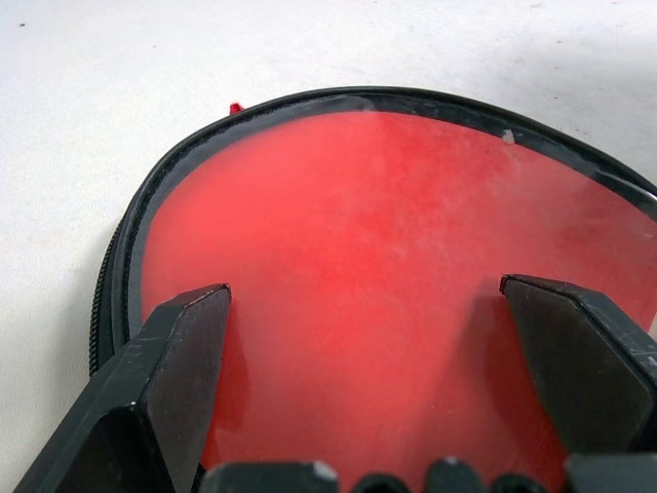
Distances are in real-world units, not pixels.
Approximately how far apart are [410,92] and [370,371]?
0.122 meters

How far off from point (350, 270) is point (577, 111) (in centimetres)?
16.1

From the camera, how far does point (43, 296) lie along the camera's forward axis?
0.116 m

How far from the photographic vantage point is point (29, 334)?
0.108m

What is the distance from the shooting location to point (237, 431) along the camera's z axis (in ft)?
0.287

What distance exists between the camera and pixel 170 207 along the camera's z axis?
12.3 cm

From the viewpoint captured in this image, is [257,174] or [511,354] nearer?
[511,354]

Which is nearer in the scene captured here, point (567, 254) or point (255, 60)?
point (567, 254)

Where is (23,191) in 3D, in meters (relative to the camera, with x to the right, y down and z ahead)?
(-0.113, -0.022, 0.145)

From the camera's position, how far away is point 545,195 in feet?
0.449

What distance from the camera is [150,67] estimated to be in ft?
0.691

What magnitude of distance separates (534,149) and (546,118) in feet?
0.187

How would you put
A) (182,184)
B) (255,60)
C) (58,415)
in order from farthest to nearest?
(255,60) > (182,184) > (58,415)

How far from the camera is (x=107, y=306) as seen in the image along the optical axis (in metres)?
0.094

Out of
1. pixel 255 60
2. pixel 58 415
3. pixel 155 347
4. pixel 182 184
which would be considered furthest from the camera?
pixel 255 60

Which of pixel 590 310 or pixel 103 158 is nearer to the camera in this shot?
pixel 590 310

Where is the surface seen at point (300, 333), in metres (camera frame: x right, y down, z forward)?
(-0.008, 0.021, 0.103)

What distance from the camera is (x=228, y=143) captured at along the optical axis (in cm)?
14.6

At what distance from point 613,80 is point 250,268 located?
0.226m

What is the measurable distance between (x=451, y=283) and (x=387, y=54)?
0.553ft

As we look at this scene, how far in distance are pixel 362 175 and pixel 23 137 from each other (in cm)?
14.5

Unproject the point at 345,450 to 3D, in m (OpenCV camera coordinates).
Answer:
(0.003, 0.043, 0.086)

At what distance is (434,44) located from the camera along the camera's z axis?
9.45 inches
